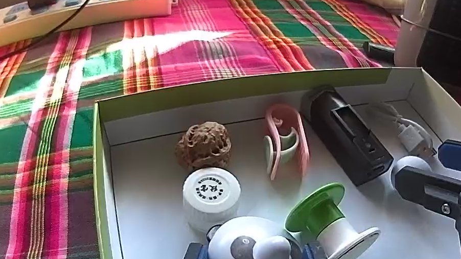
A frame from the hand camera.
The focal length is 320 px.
1. Kindly provide the distance between the white cap located at (212, 191) and the walnut located at (203, 145). (in cm)
2
2. I'd like to know the width of the walnut. (in cm)
3
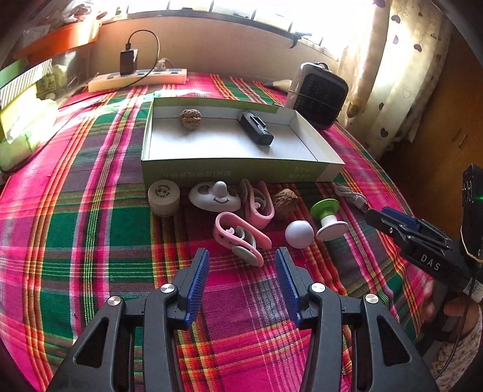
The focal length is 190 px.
3. Kindly provide the distance between the walnut located at (286, 199) and the white power strip located at (173, 75). (in cm)
39
